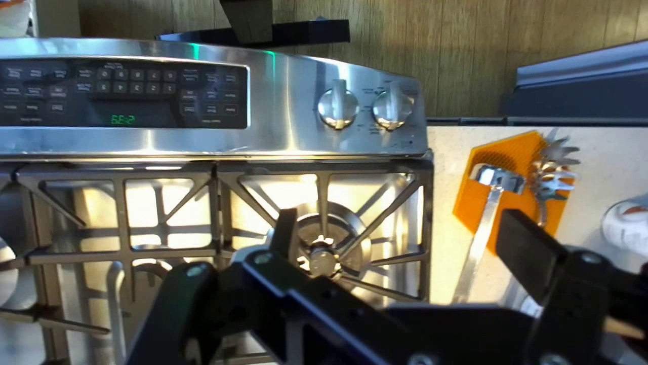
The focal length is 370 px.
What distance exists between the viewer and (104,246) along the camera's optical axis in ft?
1.643

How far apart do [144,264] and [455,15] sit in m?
1.331

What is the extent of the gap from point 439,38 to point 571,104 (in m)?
0.545

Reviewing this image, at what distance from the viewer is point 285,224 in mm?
140

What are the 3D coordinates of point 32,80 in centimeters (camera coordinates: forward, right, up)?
(41.8, -33.1, 11.6)

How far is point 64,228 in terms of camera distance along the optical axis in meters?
0.468

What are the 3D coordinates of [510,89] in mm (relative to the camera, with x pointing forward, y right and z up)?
(1430, 705, 363)

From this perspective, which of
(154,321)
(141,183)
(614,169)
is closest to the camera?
(154,321)

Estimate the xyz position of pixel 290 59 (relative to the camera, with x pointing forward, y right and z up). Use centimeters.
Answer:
(46.3, -4.5, 15.5)

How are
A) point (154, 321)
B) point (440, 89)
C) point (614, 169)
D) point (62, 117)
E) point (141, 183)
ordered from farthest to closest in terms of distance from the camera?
point (440, 89)
point (614, 169)
point (141, 183)
point (62, 117)
point (154, 321)

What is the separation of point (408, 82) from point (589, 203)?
334 mm

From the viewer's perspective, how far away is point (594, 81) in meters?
0.959

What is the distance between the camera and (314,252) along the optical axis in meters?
0.452

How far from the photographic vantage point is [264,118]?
0.452 meters

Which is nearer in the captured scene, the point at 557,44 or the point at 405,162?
the point at 405,162

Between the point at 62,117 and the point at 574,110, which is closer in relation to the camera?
the point at 62,117

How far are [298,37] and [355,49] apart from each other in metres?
0.211

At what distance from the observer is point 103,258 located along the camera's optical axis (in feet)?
1.450

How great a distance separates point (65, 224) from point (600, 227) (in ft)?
2.456

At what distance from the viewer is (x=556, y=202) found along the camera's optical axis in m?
0.539

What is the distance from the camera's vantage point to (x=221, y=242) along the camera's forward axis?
0.469 metres

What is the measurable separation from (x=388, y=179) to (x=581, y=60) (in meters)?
0.877

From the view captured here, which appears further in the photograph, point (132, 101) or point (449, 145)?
point (449, 145)
